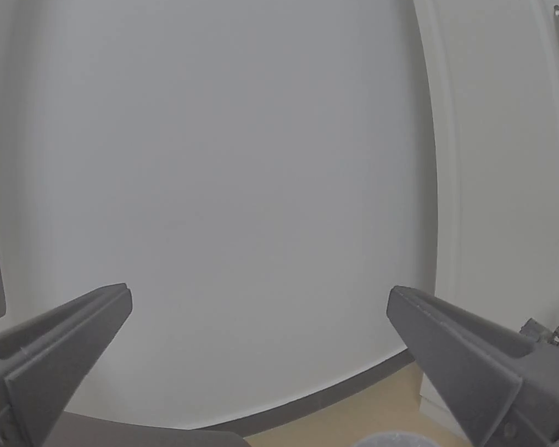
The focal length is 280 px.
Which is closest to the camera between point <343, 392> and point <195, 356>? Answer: point <195, 356>
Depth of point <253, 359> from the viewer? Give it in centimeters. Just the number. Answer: 79
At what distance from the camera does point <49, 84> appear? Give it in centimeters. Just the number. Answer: 46
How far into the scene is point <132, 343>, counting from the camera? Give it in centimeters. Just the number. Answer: 64
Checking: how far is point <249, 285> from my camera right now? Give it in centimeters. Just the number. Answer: 75
